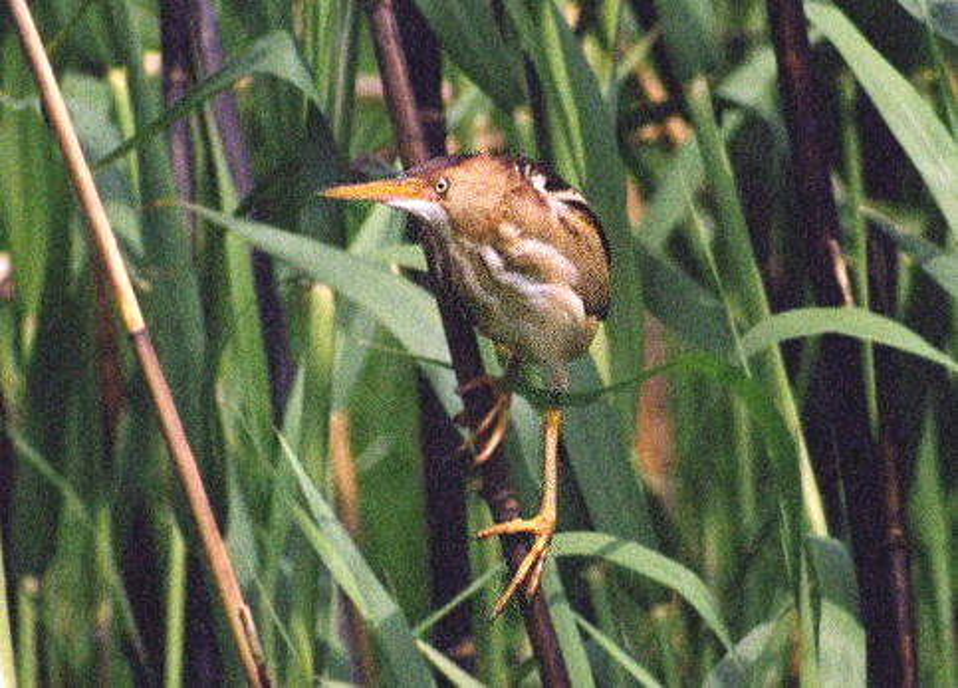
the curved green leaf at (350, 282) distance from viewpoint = 1.27 meters
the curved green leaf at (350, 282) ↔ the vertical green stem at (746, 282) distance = 0.21 meters
